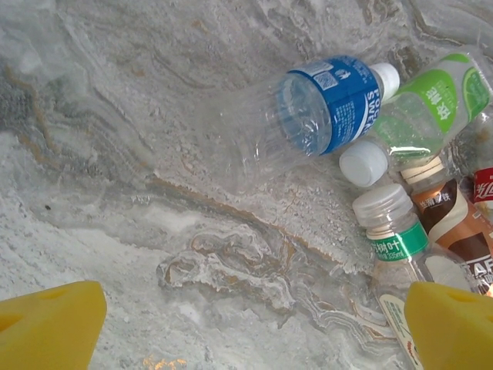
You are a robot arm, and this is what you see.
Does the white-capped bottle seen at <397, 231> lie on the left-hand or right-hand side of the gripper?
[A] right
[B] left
[A] right
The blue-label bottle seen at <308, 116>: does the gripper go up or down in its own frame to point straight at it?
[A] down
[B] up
[B] up
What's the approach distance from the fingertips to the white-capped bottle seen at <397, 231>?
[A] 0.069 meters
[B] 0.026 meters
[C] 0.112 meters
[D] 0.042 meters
[C] 0.112 meters
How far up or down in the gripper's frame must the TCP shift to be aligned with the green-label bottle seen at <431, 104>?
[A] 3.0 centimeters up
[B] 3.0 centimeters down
[A] 3.0 centimeters up
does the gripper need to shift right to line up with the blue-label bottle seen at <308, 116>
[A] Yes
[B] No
[A] Yes
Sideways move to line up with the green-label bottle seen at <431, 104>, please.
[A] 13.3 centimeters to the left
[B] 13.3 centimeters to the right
[B] 13.3 centimeters to the right
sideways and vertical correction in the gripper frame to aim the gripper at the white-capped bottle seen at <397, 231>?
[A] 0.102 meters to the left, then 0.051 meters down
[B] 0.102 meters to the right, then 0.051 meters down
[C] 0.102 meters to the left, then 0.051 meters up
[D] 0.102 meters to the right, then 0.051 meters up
[B] 0.102 meters to the right, then 0.051 meters down
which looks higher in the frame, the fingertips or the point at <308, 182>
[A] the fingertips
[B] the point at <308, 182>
[B] the point at <308, 182>
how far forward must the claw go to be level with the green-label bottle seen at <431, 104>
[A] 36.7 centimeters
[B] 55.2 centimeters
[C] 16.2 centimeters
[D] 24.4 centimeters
[C] 16.2 centimeters
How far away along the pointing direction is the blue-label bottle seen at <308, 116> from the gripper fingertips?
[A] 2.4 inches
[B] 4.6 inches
[B] 4.6 inches
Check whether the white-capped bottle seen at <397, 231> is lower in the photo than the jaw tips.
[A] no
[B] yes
[A] no
